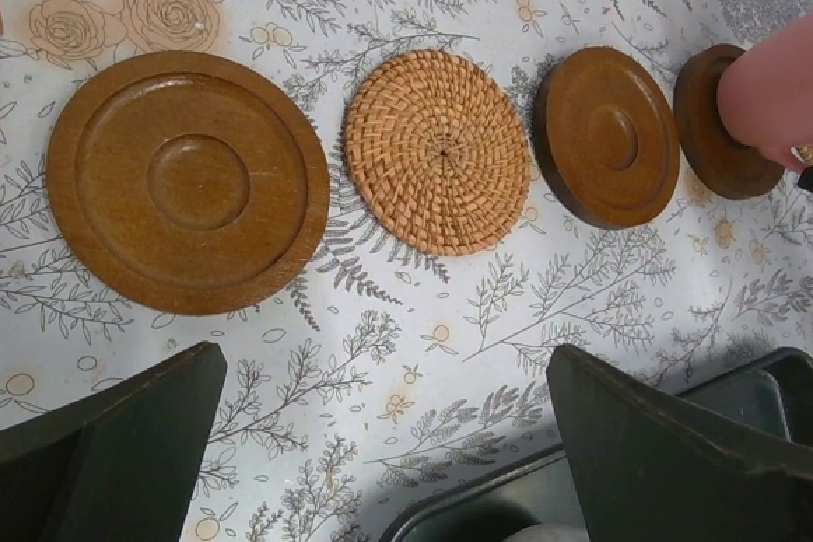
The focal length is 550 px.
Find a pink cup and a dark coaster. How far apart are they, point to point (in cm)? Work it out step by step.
Pink cup: pixel (787, 76), depth ≈ 31.4 cm
Dark coaster: pixel (703, 132), depth ≈ 35.8 cm
Offset across the image ≈ 3.2 cm
Depth offset = 35.8 - 31.4 = 4.4 cm
Total distance = √(offset across the image² + depth offset²) = √(3.2² + 4.4²) = 5.4 cm
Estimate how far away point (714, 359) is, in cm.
35.4
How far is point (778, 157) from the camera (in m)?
0.352
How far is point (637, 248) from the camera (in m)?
0.335
